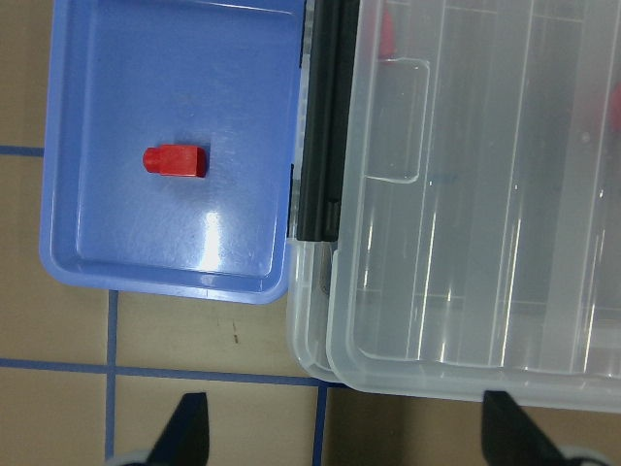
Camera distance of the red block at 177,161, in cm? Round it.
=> approximately 46 cm
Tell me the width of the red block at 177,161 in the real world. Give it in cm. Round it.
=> approximately 3 cm
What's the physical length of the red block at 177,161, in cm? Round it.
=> approximately 6 cm
